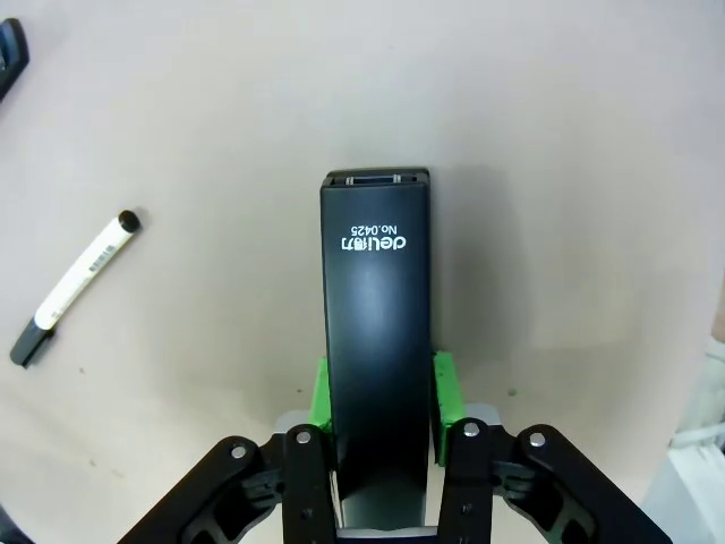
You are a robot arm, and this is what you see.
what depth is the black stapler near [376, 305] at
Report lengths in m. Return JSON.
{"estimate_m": 0.11}
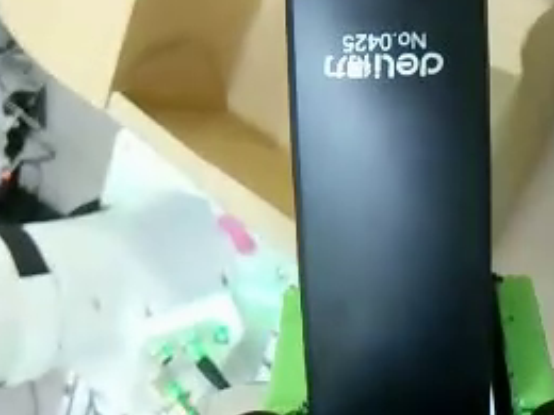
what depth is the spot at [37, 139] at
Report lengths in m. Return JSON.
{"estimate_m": 2.33}
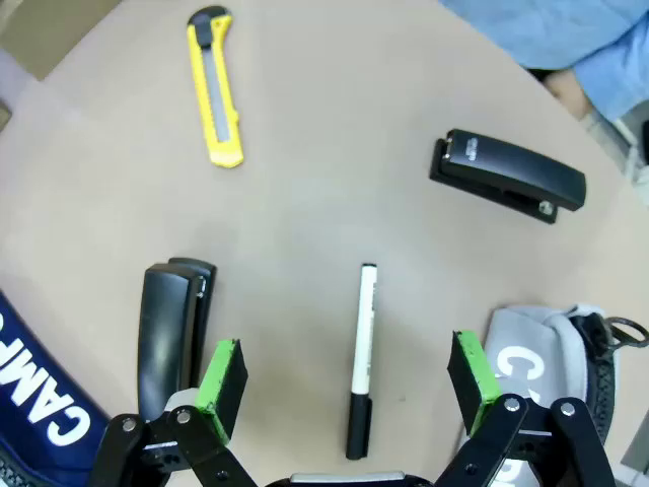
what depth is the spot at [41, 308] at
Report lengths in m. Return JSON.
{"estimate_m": 0.22}
